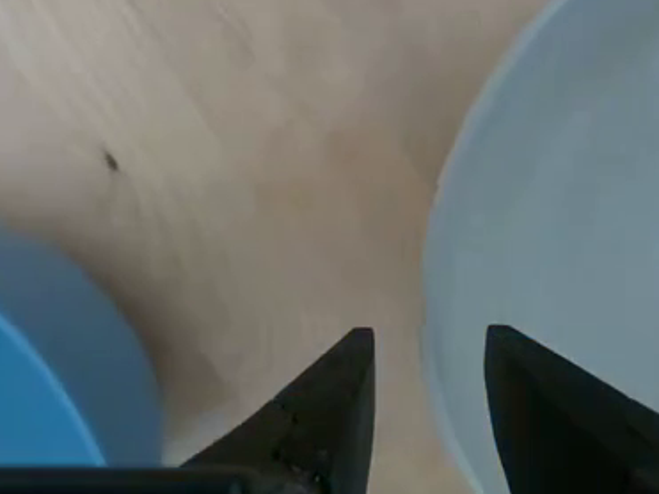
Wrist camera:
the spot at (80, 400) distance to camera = 0.133 meters
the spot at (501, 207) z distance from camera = 0.160 meters
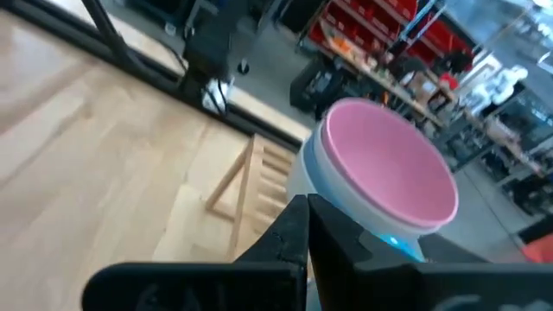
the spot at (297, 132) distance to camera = 0.800 meters
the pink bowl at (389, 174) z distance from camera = 0.321 meters
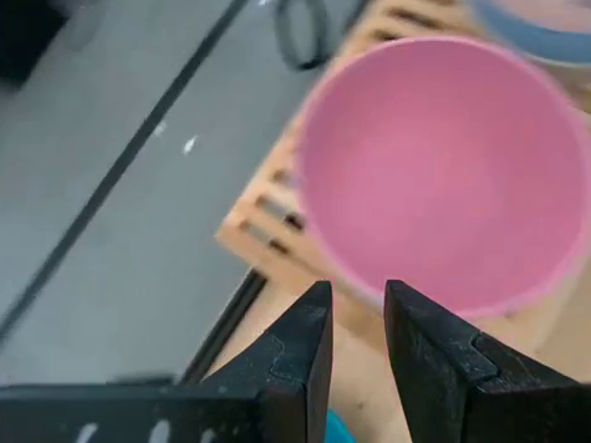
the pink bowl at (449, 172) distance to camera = 0.230 meters
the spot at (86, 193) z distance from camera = 1.767 meters
